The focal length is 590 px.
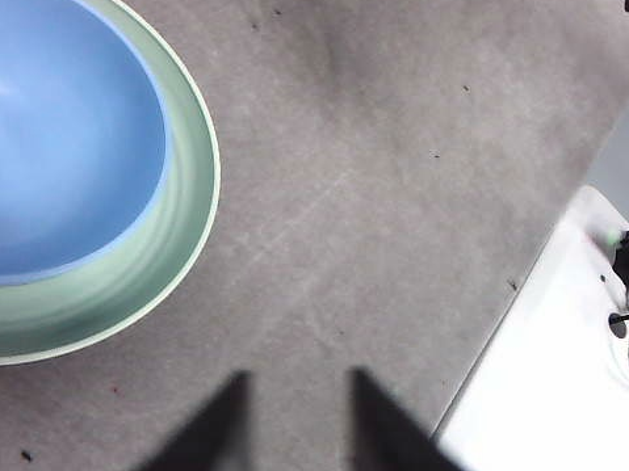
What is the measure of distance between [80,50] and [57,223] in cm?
7.9

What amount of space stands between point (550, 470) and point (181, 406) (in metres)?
0.248

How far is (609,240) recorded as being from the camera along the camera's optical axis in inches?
19.95

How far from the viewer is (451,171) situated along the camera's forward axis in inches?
17.19

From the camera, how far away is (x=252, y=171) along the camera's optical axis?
13.68 inches

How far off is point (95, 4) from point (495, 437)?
332 mm

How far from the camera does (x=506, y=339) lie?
40.6cm

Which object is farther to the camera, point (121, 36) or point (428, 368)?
point (428, 368)

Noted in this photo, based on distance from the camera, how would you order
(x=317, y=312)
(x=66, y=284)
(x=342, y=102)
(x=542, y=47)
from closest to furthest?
(x=66, y=284) < (x=317, y=312) < (x=342, y=102) < (x=542, y=47)

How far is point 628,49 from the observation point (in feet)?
2.118

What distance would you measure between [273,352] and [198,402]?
4.9 centimetres

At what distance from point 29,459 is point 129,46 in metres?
0.181

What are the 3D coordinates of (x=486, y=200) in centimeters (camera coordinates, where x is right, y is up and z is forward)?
(12.8, 2.6, 44.6)

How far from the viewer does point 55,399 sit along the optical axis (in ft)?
0.837

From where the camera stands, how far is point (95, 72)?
0.273m

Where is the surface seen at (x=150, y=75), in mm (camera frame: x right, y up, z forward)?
(-73, 72, 267)

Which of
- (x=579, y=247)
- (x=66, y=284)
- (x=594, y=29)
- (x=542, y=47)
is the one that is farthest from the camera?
(x=594, y=29)

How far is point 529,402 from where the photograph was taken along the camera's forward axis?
1.299 ft

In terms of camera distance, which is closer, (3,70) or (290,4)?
(3,70)

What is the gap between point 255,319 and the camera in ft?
1.038

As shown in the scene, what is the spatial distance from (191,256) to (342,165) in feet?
0.487

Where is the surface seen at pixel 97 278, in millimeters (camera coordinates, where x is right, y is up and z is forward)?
(-94, -19, 256)

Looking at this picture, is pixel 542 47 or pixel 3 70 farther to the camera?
pixel 542 47
